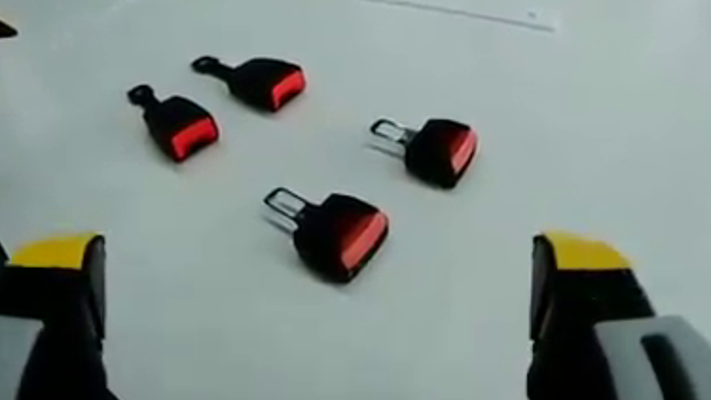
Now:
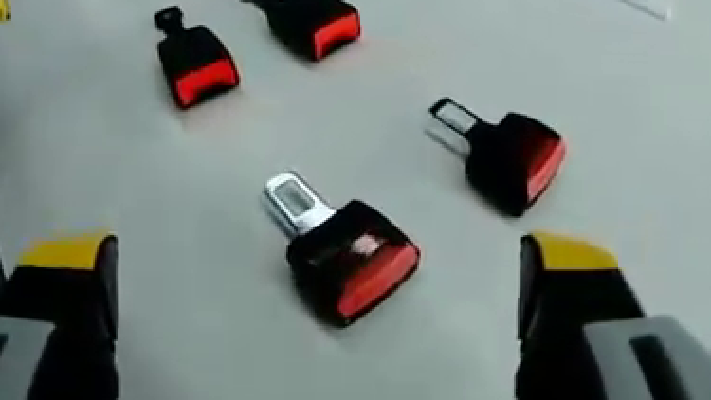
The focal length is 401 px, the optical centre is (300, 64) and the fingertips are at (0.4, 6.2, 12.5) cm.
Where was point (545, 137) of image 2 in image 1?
[458, 130]
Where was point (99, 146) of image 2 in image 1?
[110, 200]
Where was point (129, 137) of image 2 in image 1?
[133, 187]
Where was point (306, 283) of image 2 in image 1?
[312, 255]
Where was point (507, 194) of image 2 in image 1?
[440, 175]
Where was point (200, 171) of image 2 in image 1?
[204, 203]
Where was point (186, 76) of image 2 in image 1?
[176, 135]
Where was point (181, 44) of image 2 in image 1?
[160, 113]
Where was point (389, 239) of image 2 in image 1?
[364, 211]
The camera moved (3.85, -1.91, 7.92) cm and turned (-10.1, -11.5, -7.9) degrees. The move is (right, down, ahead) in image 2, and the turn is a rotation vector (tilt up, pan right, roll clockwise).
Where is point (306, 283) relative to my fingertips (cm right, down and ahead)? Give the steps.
In image 1: (312, 255)
Lens distortion: large, but it has little effect on this depth
Without the rotation = (312, 255) rotated by (10.1, 11.5, 7.9) degrees = (370, 182)
Shift in y = 182 − 283 = -101 px
Pixels from centre = 182 − 64 = 118 px
Depth = (focal length × move down − pixels from centre × move ahead) / shift = (401 × (-1.91) − 118 × 7.92) / (-101) = (-765.91 − 934.56) / (-101) = -1700.47 / (-101) = 16.8 cm
Right of the camera ≈ 0.3 cm
Down from the camera ≈ 10.3 cm
From the fingertips = (right, down, depth) − fingertips = (0.3, 10.3, 16.8) − (0.4, 6.2, 12.5) = (-0.1, 4.1, 4.3) cm
Between the fingers? no
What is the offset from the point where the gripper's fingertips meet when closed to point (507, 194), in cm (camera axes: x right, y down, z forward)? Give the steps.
In image 1: (440, 175)
Lens distortion: too large to triangulate
Depth ≈ 18.3 cm
Right of the camera ≈ 10.9 cm
Down from the camera ≈ 6.9 cm
From the fingertips = (right, down, depth) − fingertips = (10.9, 6.9, 18.3) − (0.4, 6.2, 12.5) = (10.5, 0.7, 5.8) cm
Between the fingers? no
